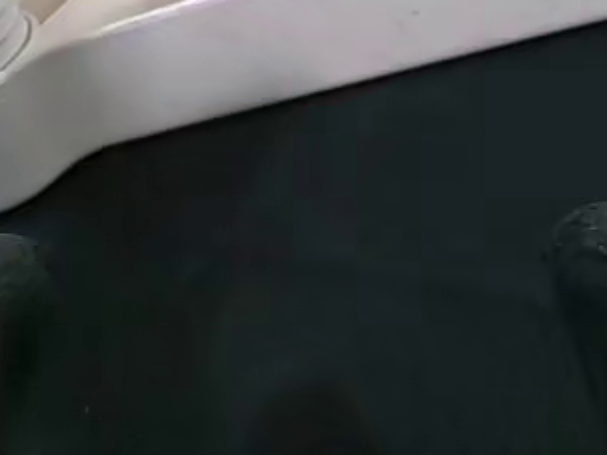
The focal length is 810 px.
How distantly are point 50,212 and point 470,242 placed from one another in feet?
0.37

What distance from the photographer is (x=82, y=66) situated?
0.708 feet

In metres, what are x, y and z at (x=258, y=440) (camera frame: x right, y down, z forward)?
(-0.008, 0.037, 0.147)

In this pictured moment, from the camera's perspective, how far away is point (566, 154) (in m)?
0.18

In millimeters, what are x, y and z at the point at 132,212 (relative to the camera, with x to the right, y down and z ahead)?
(-44, -4, 204)

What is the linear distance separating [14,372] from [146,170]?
13.6 cm

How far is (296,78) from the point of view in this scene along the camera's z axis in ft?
0.71

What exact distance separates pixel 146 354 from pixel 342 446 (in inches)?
1.85

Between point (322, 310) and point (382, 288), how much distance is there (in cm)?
1.3

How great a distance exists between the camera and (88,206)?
21.3 cm

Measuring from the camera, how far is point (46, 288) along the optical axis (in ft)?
0.30

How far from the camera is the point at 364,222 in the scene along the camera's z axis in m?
0.18

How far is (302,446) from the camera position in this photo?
144 mm

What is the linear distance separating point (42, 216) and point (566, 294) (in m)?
0.16

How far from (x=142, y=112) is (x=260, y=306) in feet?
0.27

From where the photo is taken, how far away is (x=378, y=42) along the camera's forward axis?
208 millimetres

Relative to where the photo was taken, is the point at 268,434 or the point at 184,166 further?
the point at 184,166

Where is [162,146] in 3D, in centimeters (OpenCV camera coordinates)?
(-4.0, -2.3, 22.4)

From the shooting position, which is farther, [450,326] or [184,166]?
[184,166]

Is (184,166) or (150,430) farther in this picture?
(184,166)

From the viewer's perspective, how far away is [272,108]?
8.72 inches
